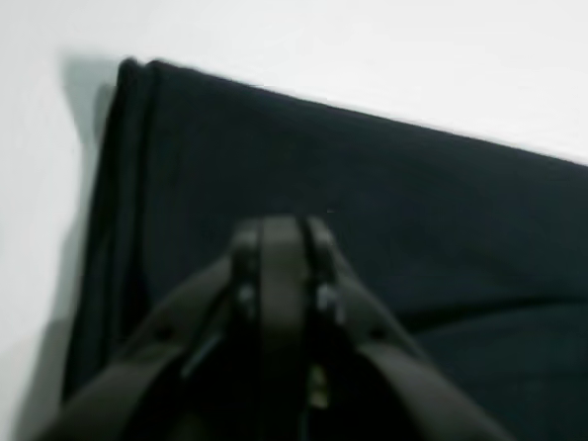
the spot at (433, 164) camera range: 10 inches.
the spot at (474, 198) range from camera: 10 inches.
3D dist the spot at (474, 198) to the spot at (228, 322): 8 inches.
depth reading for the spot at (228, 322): 4 inches.
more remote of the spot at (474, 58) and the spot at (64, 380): The spot at (474, 58).
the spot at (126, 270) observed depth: 8 inches.
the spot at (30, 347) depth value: 7 inches.
